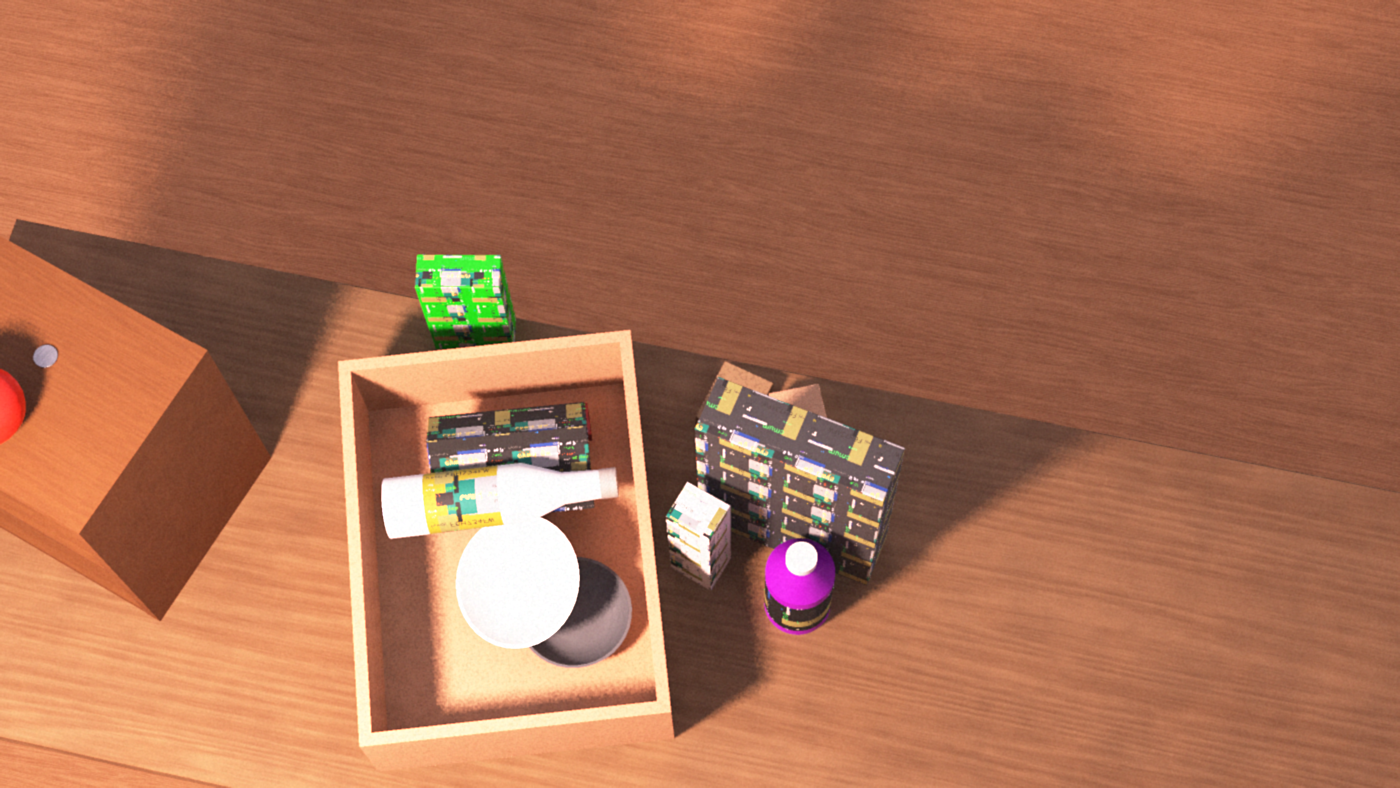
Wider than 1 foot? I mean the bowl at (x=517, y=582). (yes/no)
No.

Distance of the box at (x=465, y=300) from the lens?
7.5 feet.

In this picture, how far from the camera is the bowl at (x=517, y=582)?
7.4 feet.

